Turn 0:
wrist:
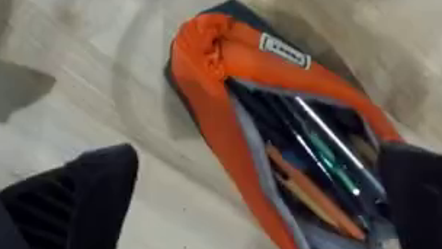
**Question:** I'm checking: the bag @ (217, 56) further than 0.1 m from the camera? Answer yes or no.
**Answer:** yes

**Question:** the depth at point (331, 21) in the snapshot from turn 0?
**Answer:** 0.390 m

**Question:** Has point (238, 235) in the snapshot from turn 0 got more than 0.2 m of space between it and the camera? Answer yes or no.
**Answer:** yes

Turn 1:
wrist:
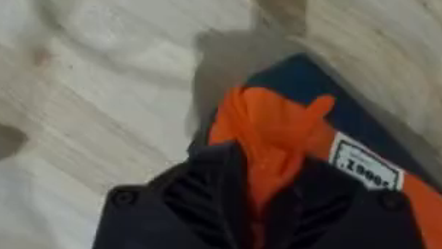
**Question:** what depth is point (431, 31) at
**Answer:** 0.233 m

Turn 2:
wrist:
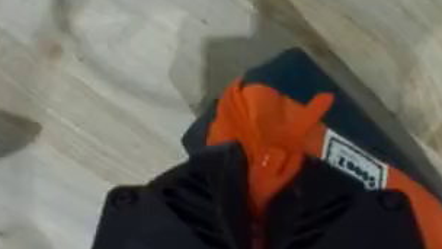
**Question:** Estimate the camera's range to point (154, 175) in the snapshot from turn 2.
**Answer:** 0.317 m

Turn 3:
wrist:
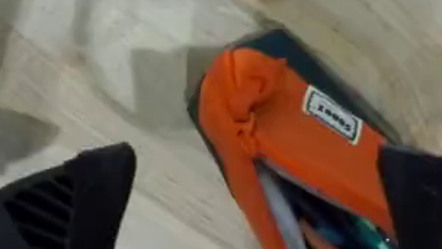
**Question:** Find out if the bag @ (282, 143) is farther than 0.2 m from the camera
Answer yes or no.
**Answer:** yes

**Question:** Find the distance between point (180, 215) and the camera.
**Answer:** 0.359 m

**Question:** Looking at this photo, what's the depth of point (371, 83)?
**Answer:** 0.322 m

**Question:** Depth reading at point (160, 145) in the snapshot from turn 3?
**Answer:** 0.340 m

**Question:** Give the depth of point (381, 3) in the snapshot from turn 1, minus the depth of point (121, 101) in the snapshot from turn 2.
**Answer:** -0.068 m

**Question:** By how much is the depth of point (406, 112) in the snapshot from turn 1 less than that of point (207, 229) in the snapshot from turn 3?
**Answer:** 0.108 m

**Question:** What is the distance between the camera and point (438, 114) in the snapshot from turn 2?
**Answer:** 0.294 m

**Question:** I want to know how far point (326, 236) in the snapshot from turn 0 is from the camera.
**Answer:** 0.397 m

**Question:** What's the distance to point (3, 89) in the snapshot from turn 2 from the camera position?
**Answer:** 0.294 m

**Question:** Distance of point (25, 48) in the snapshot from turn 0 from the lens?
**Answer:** 0.395 m

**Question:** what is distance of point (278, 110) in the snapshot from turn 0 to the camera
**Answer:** 0.370 m

